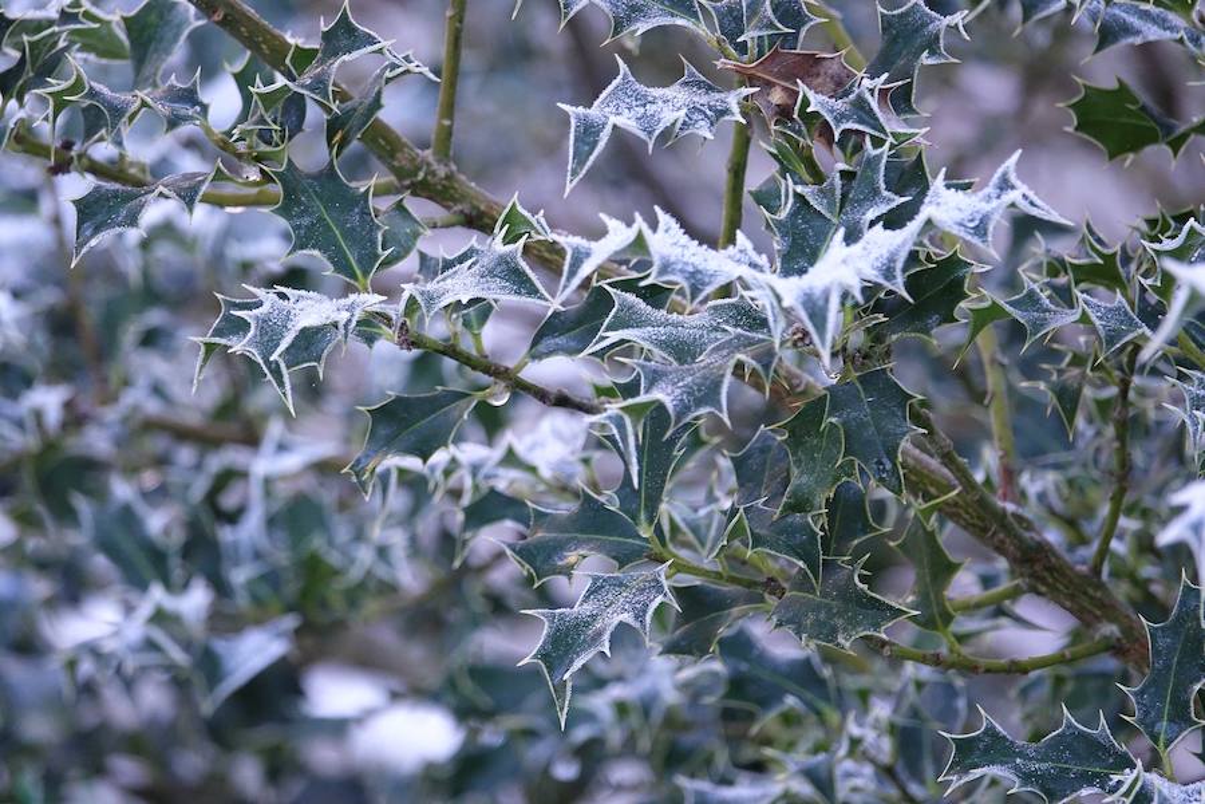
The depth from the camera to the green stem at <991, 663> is 22.6 inches.
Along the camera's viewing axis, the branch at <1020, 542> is 22.9 inches out.
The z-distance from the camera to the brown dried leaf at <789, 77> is 21.1 inches.
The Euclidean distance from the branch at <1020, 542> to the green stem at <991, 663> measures 1.5 inches.
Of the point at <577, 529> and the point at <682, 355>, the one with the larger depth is the point at <577, 529>.
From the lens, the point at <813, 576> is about 21.4 inches away.
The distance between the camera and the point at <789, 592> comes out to 22.0 inches.
